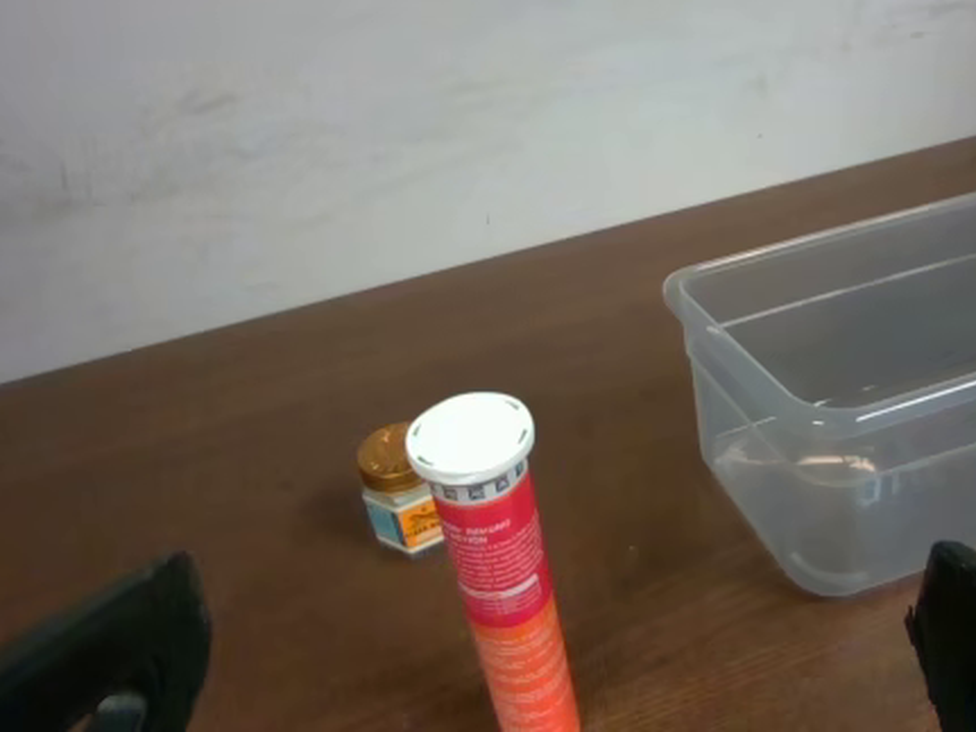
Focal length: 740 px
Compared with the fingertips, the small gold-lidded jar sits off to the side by 7.7 cm to the left.
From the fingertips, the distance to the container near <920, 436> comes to 18.7 cm.
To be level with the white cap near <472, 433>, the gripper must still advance 8.3 cm.
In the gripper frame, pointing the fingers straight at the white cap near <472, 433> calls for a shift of 2.3 cm to the left and 3.3 cm down.
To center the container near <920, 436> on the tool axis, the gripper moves 11.7 cm to the right and 6.7 cm down.
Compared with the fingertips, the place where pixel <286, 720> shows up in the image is lower.
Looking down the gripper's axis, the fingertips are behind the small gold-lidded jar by 19.4 cm.
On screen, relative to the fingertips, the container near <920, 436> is higher.
